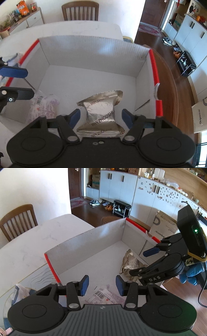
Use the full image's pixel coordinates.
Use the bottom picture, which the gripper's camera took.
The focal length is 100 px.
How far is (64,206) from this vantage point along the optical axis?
3.566ft

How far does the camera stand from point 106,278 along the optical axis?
28.3 cm

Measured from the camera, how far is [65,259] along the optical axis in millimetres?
257

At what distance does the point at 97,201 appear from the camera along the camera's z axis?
92.18 inches

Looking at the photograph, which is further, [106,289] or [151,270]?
[106,289]

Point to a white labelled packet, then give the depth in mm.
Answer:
(107,296), 204 mm

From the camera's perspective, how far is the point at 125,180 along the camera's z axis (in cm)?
146.5

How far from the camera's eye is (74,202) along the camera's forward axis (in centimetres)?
242.1

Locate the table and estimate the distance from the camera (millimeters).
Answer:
[26, 245], 346 millimeters

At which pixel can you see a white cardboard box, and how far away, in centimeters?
[84, 248], 28.0 centimeters

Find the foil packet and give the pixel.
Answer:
(130, 263)

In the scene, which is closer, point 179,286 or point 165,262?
point 165,262

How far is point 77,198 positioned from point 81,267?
302.2 centimetres

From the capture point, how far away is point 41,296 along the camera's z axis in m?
0.06

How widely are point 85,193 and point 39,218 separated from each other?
2224 millimetres

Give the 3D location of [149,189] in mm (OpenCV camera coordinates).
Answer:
(818, -1126, 1255)

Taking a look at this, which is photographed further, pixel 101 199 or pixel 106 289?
pixel 101 199

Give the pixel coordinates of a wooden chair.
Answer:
(18, 219)

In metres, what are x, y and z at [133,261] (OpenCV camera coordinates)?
(0.093, 0.022, 0.278)

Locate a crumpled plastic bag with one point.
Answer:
(19,291)

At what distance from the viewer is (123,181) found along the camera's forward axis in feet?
5.00

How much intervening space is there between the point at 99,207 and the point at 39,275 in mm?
2391

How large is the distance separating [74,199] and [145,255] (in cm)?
304.1
